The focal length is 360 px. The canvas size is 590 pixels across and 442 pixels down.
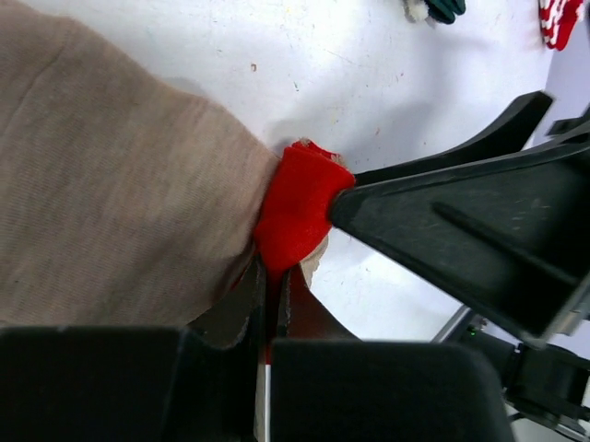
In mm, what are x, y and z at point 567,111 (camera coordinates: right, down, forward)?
(435, -177, 566)

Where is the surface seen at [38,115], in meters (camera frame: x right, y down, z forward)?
(-0.063, -0.027, 0.088)

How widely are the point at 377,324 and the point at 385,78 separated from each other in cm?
18.4

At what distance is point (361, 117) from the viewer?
0.202 meters

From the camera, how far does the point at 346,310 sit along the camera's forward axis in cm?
24.5

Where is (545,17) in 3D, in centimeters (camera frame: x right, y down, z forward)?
(29.3, -24.1, 41.6)

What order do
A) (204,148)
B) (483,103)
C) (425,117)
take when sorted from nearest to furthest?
(204,148) → (425,117) → (483,103)

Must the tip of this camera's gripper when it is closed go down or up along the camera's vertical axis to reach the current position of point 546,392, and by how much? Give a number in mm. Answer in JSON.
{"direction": "down", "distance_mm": 171}

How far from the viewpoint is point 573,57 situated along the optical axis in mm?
546

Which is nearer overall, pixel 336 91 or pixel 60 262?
pixel 60 262

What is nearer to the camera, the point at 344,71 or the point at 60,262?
the point at 60,262

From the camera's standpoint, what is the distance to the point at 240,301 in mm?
96

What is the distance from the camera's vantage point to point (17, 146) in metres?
0.086

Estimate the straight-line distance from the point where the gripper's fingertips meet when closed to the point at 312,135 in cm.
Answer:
6.7

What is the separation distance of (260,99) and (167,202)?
0.195 feet

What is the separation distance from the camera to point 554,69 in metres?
0.564

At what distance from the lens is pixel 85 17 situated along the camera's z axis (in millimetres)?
95

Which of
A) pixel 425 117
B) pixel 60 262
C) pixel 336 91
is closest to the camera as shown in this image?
pixel 60 262

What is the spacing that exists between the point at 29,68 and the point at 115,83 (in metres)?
0.020

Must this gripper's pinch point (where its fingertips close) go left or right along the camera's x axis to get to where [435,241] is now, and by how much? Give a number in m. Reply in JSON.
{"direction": "right", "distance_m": 0.055}

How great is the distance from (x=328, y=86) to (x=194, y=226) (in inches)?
3.89

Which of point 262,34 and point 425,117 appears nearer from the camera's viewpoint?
point 262,34

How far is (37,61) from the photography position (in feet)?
0.280

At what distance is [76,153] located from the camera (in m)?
0.096

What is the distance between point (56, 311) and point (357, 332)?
0.680 feet

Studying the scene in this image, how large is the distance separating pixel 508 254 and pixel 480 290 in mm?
15

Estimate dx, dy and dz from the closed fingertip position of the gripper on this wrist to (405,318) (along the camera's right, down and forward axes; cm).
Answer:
(10.9, 7.0, 18.3)
